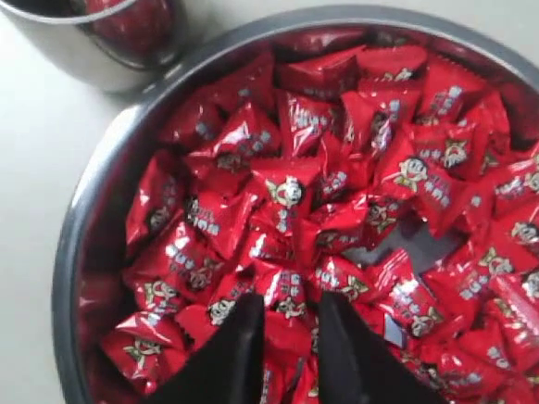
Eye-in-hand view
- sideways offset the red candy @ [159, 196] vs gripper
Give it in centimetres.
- 5.4 centimetres to the left, approximately.
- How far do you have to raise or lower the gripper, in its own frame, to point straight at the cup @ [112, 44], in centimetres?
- The gripper's vertical error to the cup @ [112, 44], expressed in its own frame, is 6.8 centimetres up.
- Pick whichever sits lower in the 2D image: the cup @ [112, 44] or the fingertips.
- In the 2D image, the fingertips appear lower than the cup @ [112, 44].
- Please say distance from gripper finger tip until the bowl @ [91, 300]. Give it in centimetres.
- The gap is 10.1 centimetres.
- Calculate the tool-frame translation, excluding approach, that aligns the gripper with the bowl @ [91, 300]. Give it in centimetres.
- To line the gripper up with the bowl @ [91, 300] in its own frame, it should move 7.9 centimetres to the left and 2.8 centimetres down.
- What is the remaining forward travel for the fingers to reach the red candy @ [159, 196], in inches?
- About 3.0 inches along the axis.
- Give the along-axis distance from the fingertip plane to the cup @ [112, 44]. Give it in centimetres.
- 6.5 centimetres ahead.
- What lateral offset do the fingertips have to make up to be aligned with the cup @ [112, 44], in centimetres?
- Roughly 6.1 centimetres to the left for the cup @ [112, 44].
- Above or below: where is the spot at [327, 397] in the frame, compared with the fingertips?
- The spot at [327, 397] appears below the fingertips in the frame.
